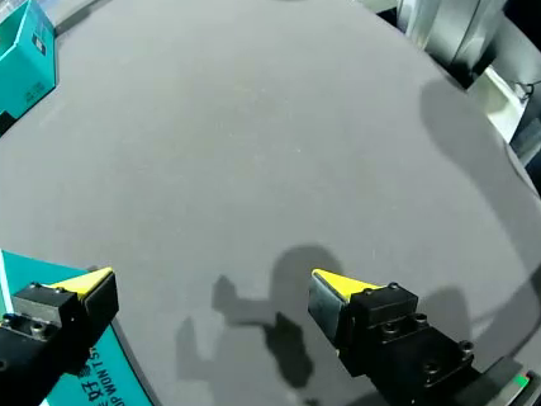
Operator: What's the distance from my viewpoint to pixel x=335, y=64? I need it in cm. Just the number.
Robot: 35.4
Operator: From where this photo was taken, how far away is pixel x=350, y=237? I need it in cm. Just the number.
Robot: 28.0
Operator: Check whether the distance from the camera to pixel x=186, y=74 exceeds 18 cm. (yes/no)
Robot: Yes.
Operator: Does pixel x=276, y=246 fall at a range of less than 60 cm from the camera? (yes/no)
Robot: Yes.
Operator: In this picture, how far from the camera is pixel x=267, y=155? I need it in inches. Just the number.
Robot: 12.3
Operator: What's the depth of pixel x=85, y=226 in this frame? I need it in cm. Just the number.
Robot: 29.0
